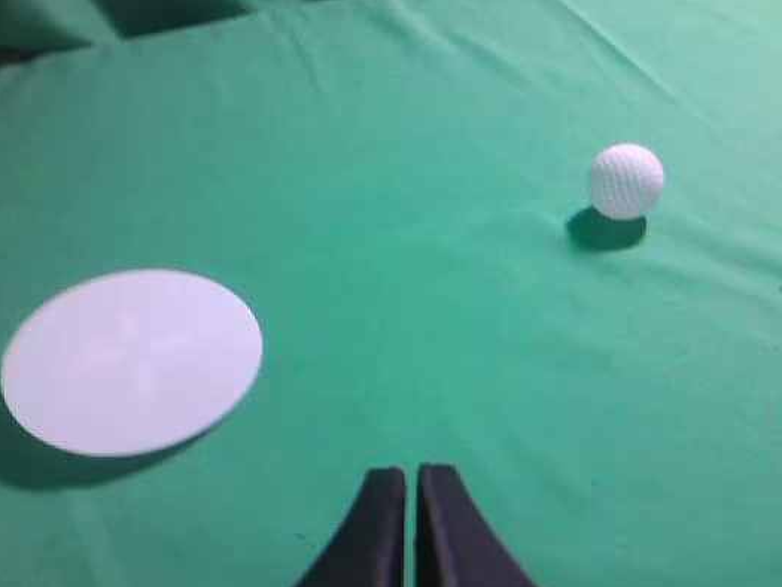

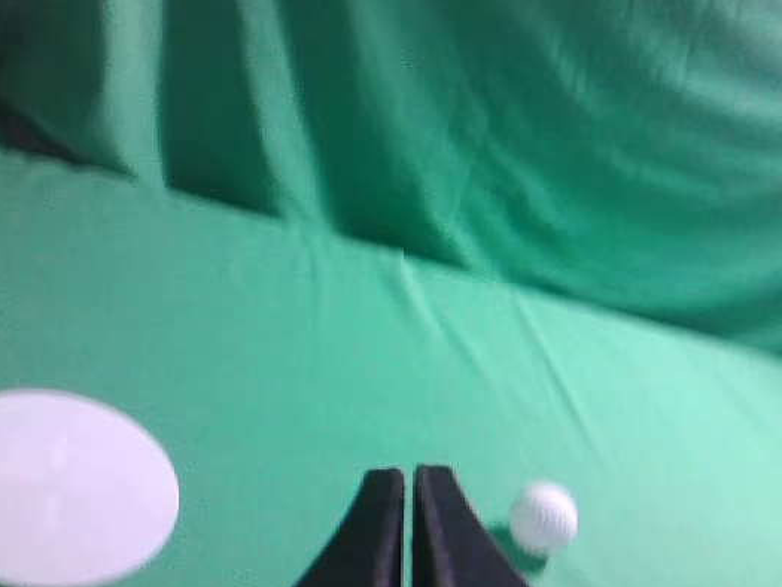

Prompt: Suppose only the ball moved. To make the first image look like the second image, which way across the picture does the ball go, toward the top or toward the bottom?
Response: toward the bottom

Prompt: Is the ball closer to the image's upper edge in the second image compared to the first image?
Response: no

